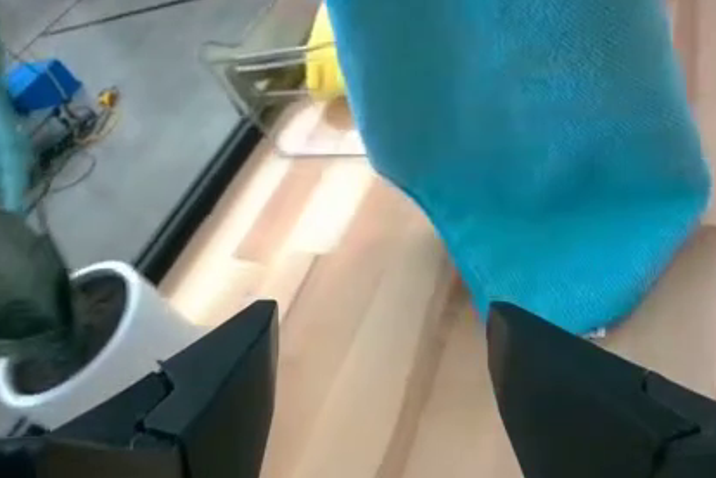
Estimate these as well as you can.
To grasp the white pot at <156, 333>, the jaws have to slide left.
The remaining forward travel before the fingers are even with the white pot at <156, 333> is 18.3 centimeters.
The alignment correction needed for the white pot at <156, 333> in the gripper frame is 11.1 centimeters left and 11.1 centimeters down.
